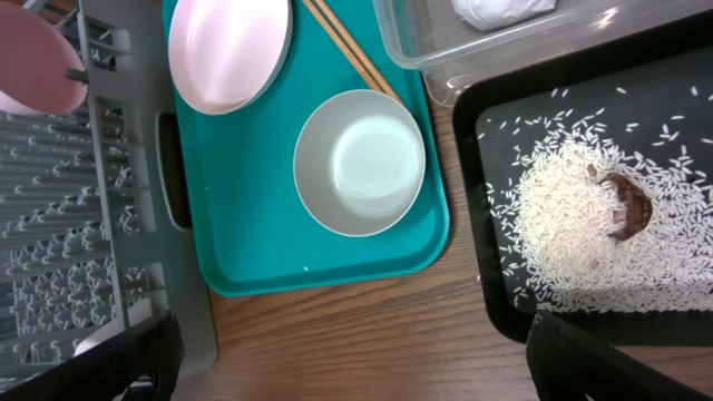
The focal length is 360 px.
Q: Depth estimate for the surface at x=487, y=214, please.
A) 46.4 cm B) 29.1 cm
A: B
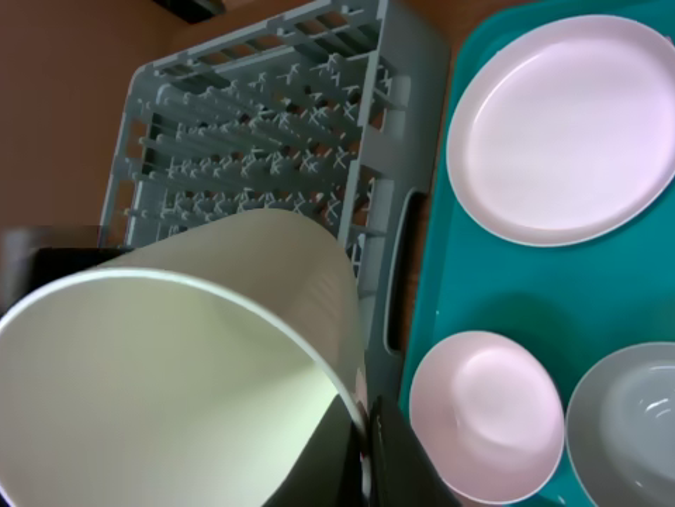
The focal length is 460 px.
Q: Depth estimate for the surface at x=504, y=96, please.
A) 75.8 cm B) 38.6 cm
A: B
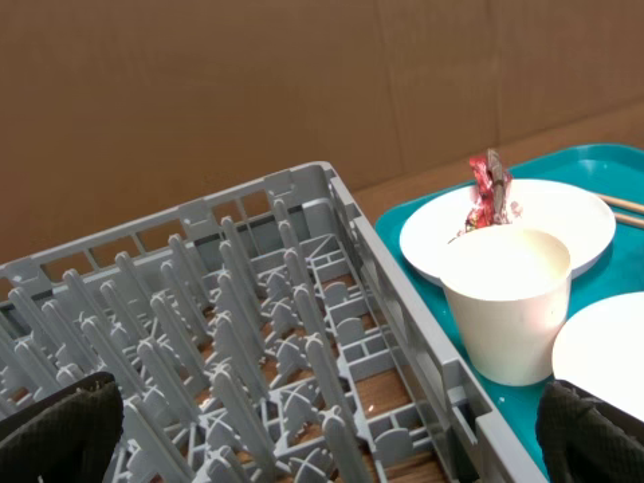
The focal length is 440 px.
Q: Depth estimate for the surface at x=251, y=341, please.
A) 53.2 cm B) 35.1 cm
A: B
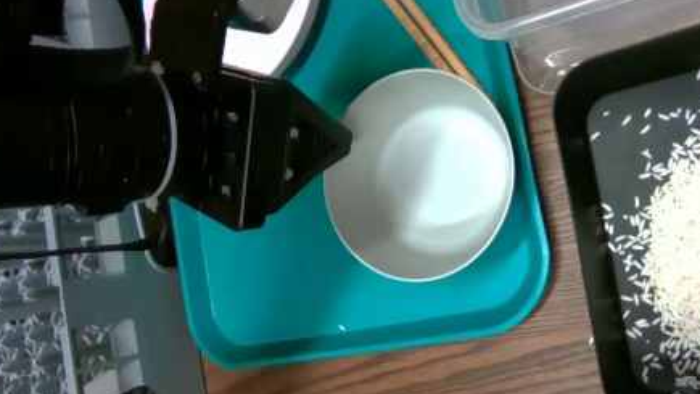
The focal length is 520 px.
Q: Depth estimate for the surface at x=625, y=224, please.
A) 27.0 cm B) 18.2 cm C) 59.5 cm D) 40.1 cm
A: A
